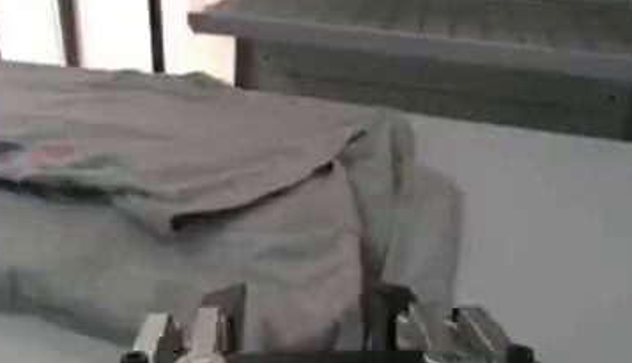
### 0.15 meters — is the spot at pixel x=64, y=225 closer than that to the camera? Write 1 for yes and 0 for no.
0

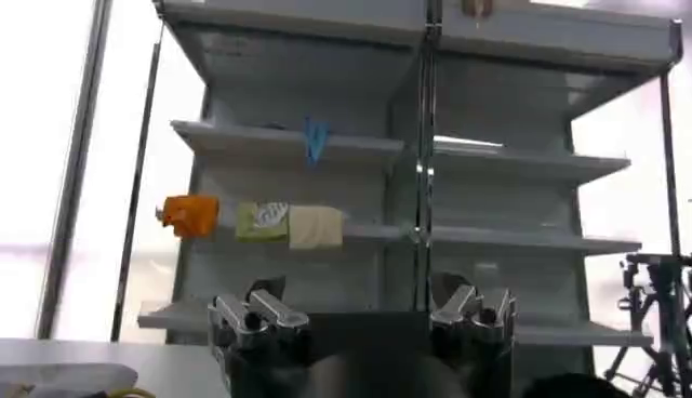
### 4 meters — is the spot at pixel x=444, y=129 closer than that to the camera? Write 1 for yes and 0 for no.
1

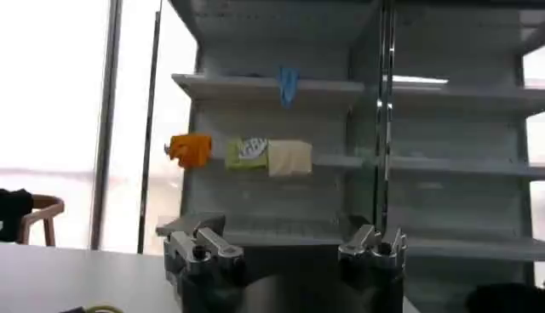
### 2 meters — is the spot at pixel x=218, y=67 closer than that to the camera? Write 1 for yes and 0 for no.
1

